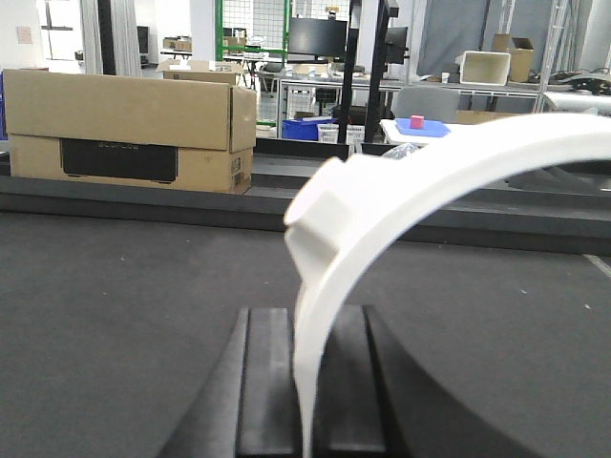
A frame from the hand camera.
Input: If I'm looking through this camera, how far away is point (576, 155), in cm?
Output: 8.1cm
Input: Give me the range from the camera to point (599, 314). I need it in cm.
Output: 75.3cm
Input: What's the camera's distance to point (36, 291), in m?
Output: 0.745m
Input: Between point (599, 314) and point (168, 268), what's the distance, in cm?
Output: 71.0cm
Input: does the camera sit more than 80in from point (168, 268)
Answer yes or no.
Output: No
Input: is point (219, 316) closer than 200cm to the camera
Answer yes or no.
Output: Yes
